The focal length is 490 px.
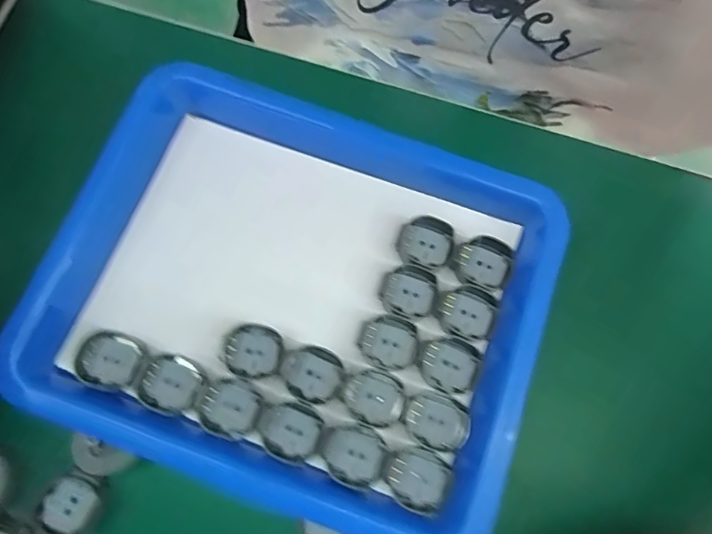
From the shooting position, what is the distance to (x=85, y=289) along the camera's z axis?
0.23 metres

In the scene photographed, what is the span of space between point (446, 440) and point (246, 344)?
10.0 cm

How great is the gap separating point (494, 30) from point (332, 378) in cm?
19.3

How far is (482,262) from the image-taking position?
0.786 ft

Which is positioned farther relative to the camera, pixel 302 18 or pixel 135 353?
pixel 302 18

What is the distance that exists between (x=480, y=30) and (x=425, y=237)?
0.11 metres

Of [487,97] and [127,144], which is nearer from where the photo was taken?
[127,144]

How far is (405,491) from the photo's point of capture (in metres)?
0.21

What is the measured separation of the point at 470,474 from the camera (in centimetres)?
20.5

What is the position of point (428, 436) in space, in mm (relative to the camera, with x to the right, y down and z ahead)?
(33, 76, 218)

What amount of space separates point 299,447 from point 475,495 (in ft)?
0.25

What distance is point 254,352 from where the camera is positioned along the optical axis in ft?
0.74

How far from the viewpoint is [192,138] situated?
0.25 metres

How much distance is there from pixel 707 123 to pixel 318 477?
26.0cm

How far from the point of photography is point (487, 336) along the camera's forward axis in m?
0.23

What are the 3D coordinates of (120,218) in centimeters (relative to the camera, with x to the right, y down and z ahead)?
(-11.5, -2.4, 23.8)

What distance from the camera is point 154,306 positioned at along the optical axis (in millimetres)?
231

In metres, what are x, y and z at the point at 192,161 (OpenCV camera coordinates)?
(-0.085, -0.055, 0.251)

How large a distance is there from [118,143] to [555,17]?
0.22 metres

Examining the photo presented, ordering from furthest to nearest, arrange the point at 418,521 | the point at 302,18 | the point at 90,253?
the point at 302,18
the point at 90,253
the point at 418,521

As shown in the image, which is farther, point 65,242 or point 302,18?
point 302,18

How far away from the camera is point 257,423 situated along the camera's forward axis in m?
0.21

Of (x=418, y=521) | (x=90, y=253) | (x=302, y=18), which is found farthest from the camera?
(x=302, y=18)
